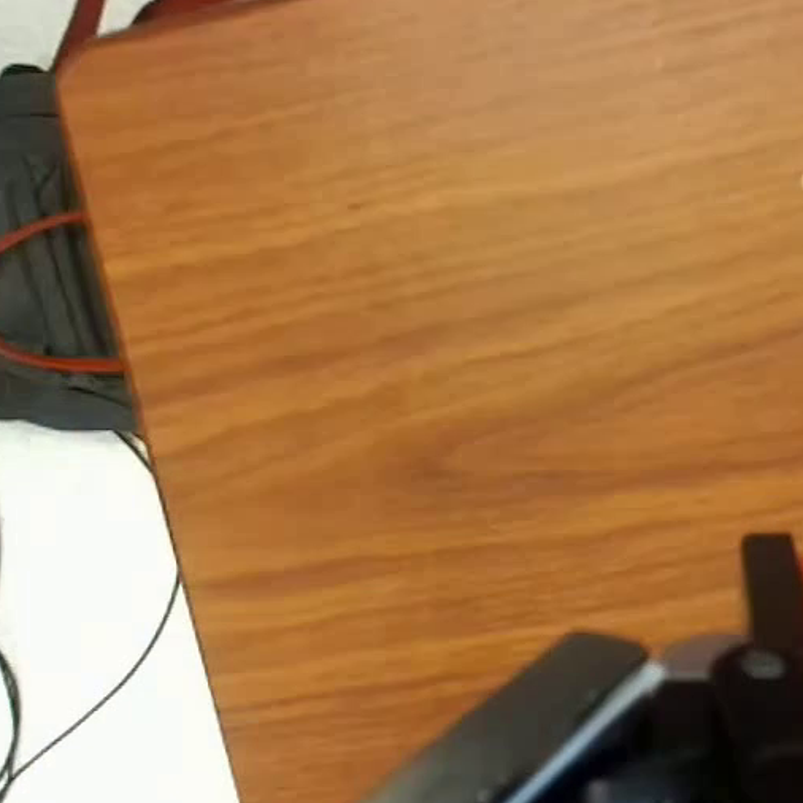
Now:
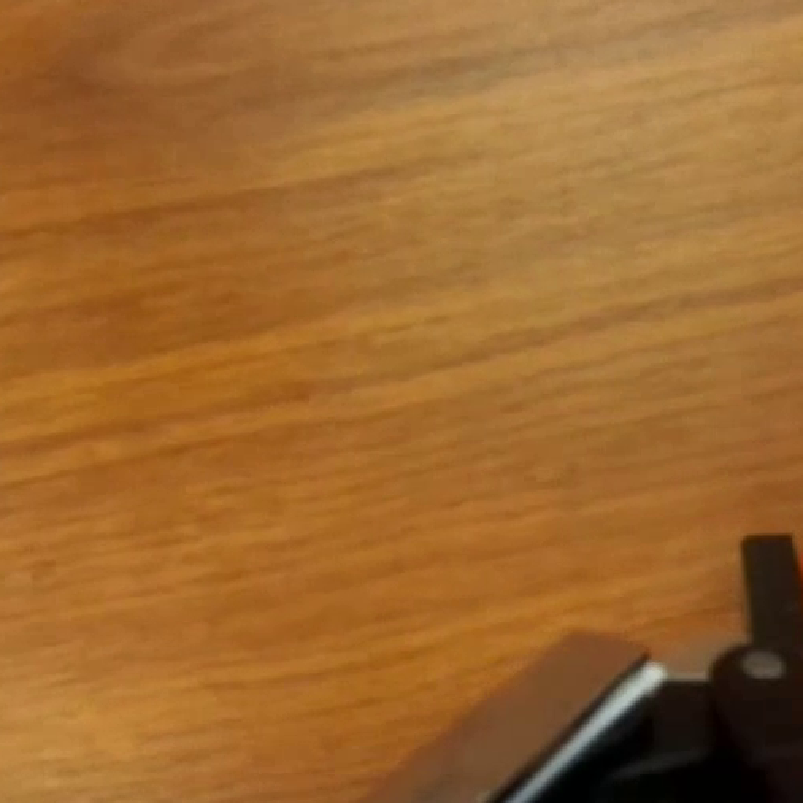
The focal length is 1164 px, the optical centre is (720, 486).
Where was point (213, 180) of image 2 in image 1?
[519, 529]
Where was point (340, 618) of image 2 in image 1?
hidden
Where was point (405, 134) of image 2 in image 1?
[641, 507]
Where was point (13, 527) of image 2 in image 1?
[388, 731]
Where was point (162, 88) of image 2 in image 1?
[487, 473]
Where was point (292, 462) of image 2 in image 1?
hidden
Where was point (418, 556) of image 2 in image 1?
hidden
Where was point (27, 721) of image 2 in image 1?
out of view
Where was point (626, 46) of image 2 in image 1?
[779, 463]
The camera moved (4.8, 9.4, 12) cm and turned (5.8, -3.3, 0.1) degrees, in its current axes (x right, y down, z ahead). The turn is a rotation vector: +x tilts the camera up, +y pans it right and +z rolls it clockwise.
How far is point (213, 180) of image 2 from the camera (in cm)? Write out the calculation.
In image 1: (519, 529)
Lens distortion: small
Without the rotation = (519, 529) rotated by (-5.8, 3.3, -0.1) degrees = (586, 647)
Parallax in y = 647 - 180 = 467 px
Pixels from centre = 647 - 486 = 161 px
Depth = (focal length × move down - pixels from centre × move ahead) / parallax = (1164 × 9.4 - 161 × 12) / 467 = (10941.6 - 1932) / 467 = 9009.6 / 467 = 19.3 cm
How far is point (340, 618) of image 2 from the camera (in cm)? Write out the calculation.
In image 1: hidden, so can't triangulate
Depth ≈ 19.5 cm
